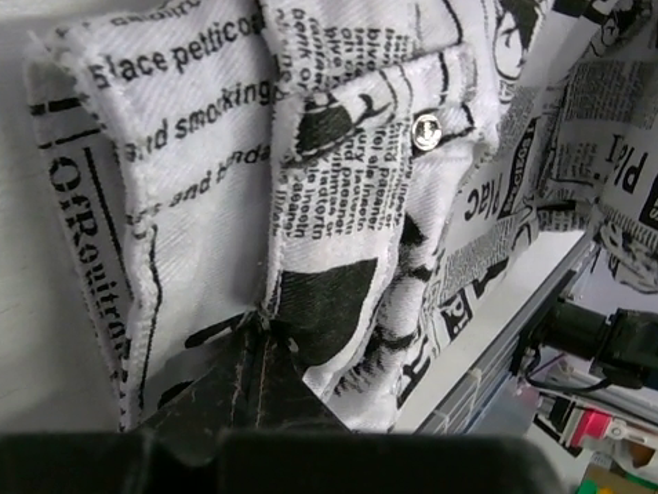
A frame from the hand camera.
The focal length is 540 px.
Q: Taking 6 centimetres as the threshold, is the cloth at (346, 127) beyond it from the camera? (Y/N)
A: Y
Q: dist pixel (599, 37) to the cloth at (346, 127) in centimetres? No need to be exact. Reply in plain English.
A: I get 26 centimetres.
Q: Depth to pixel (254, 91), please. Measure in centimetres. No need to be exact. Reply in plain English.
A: I'd estimate 10 centimetres.
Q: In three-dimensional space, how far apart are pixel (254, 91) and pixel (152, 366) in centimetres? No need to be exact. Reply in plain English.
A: About 6 centimetres, straight-line.
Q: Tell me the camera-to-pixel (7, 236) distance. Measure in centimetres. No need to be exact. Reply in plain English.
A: Somewhere near 10 centimetres.
